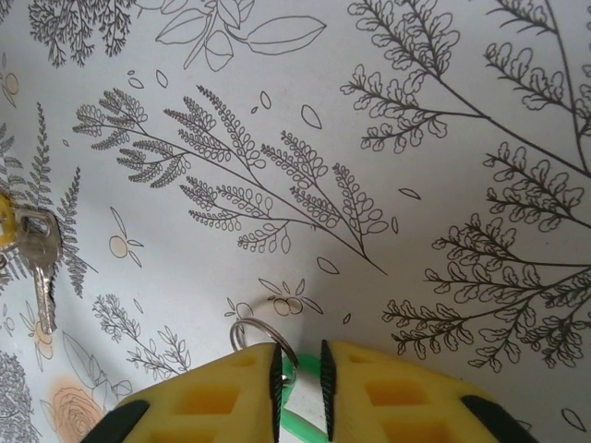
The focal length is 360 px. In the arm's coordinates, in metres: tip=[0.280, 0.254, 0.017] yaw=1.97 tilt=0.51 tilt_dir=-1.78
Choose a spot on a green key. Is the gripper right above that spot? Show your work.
Green key: pixel (297, 411)
Going straight down, the gripper lands at: (310, 348)
Gap right in the picture ≈ -0.004 m
Gap up in the picture ≈ -0.021 m
Picture right, in the arm's axes = (cos(yaw), sin(yaw)) = (cos(1.97), sin(1.97)) = (-0.389, 0.921)
Picture up, in the arm's axes = (-sin(yaw), cos(yaw)) = (-0.921, -0.389)
Move = gap right * picture right + gap up * picture up = -0.004 * (-0.389, 0.921) + (-0.021) * (-0.921, -0.389) = (0.021, 0.004) m
New position = tip + move = (0.280, 0.254) + (0.021, 0.004) = (0.301, 0.258) m
Length of the move = sqrt(0.021^2 + 0.004^2) = 0.021 m
Lined up (within 0.02 m)? 0.021 >= 0.02, so no
